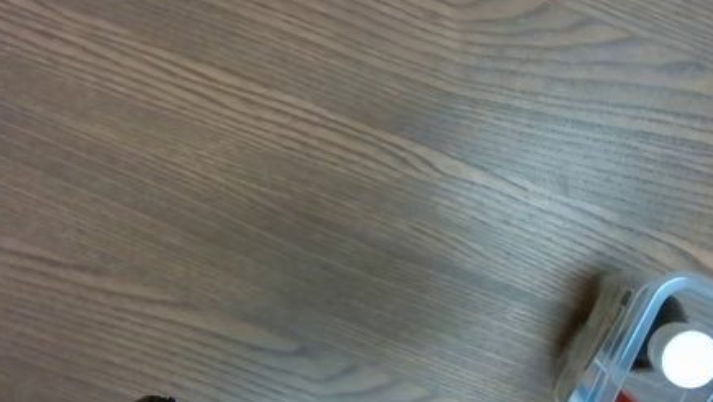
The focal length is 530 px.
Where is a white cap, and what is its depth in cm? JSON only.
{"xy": [682, 347], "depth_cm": 26.4}
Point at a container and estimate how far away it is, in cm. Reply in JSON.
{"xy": [605, 363], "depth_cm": 29.7}
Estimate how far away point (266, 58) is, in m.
0.361
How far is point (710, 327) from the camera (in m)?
0.381
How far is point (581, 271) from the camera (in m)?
0.376
